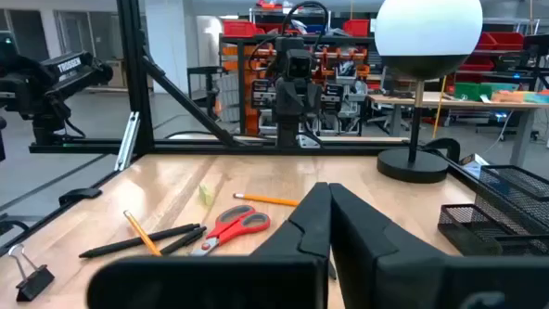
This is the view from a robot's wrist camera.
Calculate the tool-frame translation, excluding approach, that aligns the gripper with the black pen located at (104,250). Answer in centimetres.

left: 25.6 cm / down: 20.2 cm

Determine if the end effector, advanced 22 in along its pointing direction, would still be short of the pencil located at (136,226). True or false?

false

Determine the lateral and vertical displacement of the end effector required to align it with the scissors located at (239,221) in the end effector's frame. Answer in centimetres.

left: 9.8 cm / down: 20.9 cm

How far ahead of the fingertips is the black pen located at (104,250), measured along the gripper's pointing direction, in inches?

8.2 in

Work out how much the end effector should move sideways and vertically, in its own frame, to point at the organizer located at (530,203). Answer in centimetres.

right: 28.2 cm / down: 14.7 cm

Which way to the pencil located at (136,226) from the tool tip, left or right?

left

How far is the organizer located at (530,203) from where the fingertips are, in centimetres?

39.3 cm

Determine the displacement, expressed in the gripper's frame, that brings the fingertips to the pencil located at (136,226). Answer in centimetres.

left: 23.4 cm / down: 19.6 cm / forward: 24.8 cm

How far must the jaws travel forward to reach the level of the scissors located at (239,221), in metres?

0.281 m

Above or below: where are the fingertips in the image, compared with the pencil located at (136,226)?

above

